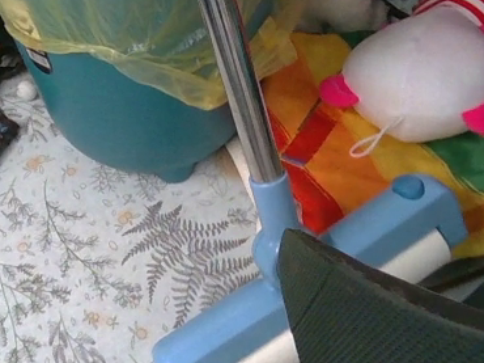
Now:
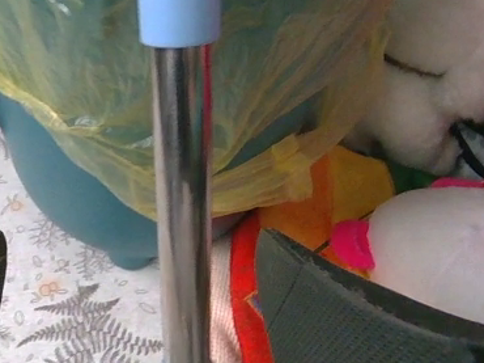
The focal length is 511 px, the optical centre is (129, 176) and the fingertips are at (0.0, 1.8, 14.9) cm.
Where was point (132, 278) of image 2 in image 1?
[184, 187]
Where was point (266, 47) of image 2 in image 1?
out of view
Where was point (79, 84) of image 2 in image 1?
[129, 16]
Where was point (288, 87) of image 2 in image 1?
out of view
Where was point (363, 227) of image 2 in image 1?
[339, 78]
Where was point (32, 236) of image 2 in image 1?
[94, 187]
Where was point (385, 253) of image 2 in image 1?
[362, 86]
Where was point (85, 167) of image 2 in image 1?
[144, 81]
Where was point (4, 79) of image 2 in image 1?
[65, 42]
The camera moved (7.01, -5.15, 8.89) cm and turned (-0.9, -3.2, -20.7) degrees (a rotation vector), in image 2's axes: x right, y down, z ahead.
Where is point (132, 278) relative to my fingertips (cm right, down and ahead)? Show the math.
Match in image 1: (184, 187)
Lens distortion: small
Without the rotation = (184, 187) rotated by (0.9, 3.2, 20.7) degrees = (206, 203)
Disparity in y = 203 - 278 = -75 px
Pixels from centre = 203 - 176 = 27 px
Depth = (focal length × move down - pixels from centre × move ahead) / disparity = (511 × (-5.15) - 27 × 8.89) / (-75) = (-2631.65 - 240.03) / (-75) = -2871.68 / (-75) = 38.3 cm
Right of the camera = (x - centre x) × depth / focal length = (132 - 129) × 38.3 / 511 = 0.2 cm
Down from the camera = (y - centre y) × depth / focal length = (278 - 176) × 38.3 / 511 = 7.6 cm
From the fingertips = (right, down, depth) - fingertips = (0.2, 7.6, 38.3) - (0.0, 1.8, 14.9) = (0.2, 5.8, 23.4) cm
Between the fingers? no
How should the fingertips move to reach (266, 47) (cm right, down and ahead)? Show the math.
Match in image 1: out of view, so can't triangulate
Depth ≈ 18.5 cm
Right of the camera = (x - centre x) × depth / focal length = (266 - 129) × 18.5 / 511 = 5.0 cm
Down from the camera = (y - centre y) × depth / focal length = (47 - 176) × 18.5 / 511 = -4.7 cm
From the fingertips = (right, down, depth) - fingertips = (5.0, -4.7, 18.5) - (0.0, 1.8, 14.9) = (5.0, -6.5, 3.6) cm
Between the fingers? no
